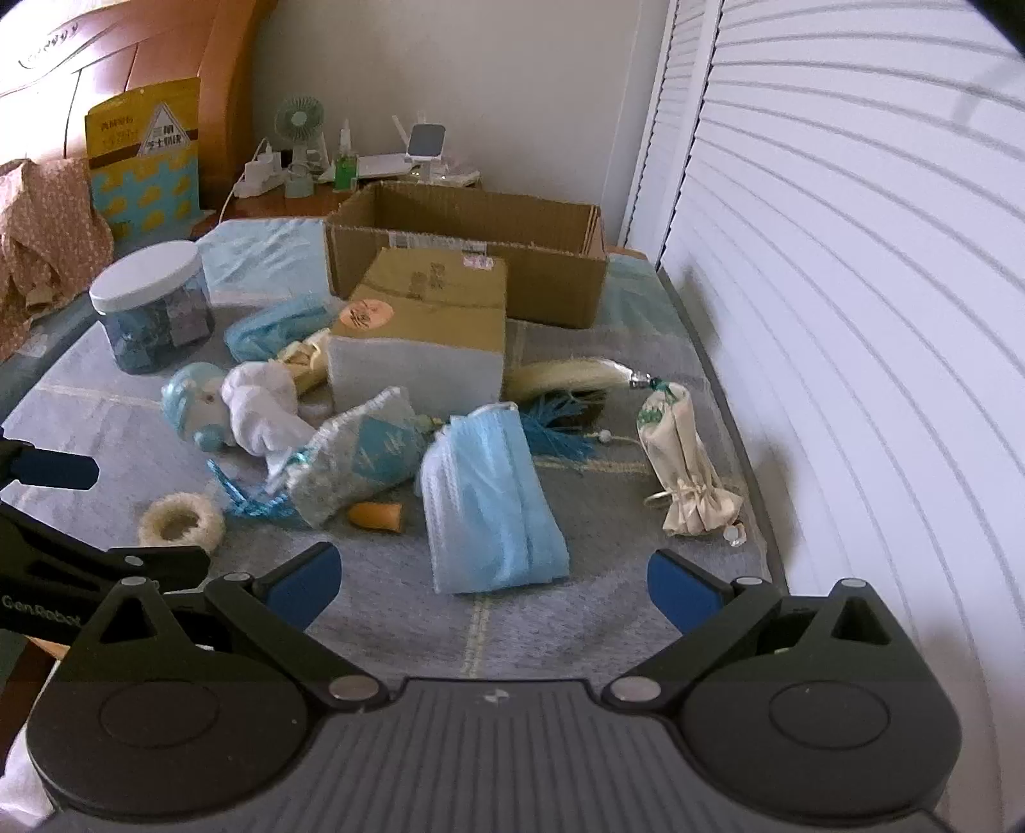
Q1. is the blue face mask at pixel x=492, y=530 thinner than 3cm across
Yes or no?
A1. No.

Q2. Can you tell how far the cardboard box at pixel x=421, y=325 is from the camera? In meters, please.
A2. It's roughly 0.248m from the lens.

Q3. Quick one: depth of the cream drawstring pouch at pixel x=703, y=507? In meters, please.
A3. 0.218m or so.

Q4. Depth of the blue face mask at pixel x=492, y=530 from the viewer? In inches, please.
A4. Around 8.0in.

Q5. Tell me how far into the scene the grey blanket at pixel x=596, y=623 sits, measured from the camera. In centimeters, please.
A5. I'd estimate 19.6cm.

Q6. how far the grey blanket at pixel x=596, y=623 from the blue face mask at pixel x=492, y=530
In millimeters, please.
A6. They're about 62mm apart.

